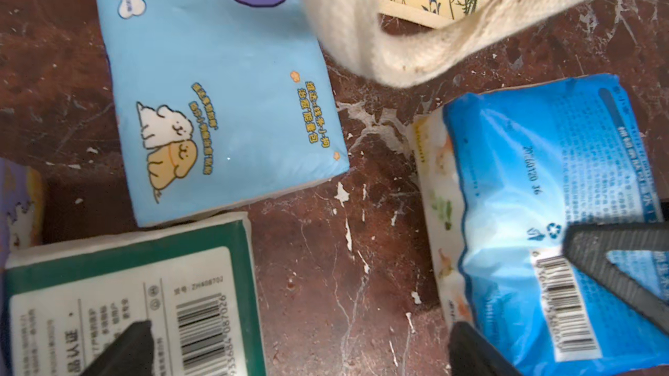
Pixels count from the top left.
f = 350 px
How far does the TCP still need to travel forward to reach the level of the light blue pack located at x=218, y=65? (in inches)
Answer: 3.7 in
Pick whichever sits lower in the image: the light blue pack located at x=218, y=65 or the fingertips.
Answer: the fingertips
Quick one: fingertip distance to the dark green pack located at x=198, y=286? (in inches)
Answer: 2.5 in
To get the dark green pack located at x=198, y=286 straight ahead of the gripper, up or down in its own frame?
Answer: down
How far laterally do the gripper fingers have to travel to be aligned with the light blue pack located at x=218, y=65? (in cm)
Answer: left by 3.9 cm
